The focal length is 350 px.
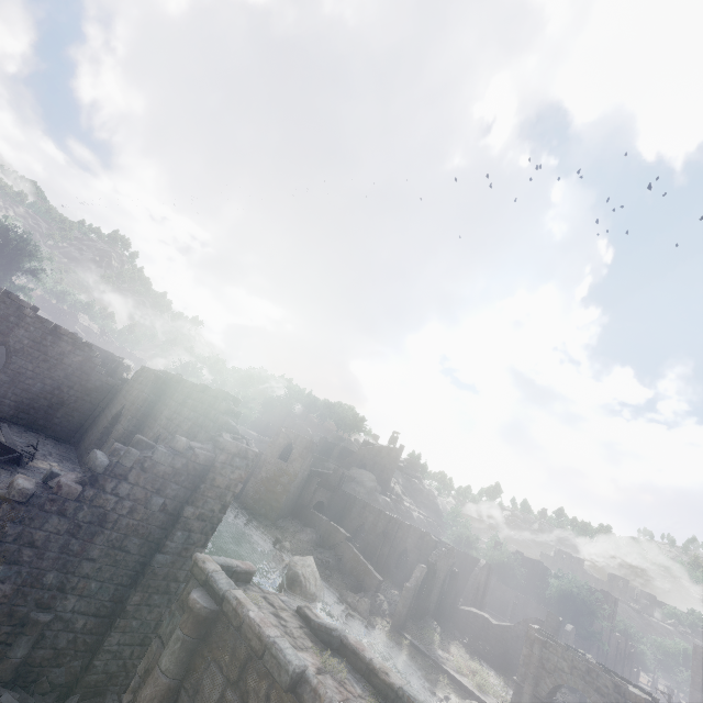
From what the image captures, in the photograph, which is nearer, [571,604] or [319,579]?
[319,579]

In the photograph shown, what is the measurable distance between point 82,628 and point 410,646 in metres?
30.5

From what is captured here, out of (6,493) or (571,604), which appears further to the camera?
(571,604)

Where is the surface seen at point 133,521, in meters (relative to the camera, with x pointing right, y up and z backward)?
(-6.27, -4.88, -10.10)

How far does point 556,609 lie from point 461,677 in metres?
39.7

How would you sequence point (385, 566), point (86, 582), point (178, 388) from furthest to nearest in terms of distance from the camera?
1. point (385, 566)
2. point (178, 388)
3. point (86, 582)

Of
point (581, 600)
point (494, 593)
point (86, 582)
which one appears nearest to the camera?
point (86, 582)

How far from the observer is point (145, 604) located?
10.1m

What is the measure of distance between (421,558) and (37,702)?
141 ft

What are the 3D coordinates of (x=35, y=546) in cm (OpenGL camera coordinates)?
(-785, -485, -874)

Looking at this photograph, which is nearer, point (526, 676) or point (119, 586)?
point (119, 586)

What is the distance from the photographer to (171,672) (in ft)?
20.2

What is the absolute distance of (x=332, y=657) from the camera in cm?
648

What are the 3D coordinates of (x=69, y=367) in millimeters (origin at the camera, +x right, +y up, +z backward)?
(-19538, -1104, -24375)

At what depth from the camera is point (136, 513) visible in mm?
10148

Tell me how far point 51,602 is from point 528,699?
31963mm

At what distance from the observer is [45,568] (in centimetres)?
889

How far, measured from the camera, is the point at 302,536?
1688 inches

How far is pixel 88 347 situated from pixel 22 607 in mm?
20705

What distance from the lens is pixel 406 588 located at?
33.3 metres

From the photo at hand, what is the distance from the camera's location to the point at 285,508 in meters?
46.7

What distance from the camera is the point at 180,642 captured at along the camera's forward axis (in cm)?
635

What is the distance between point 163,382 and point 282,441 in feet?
108
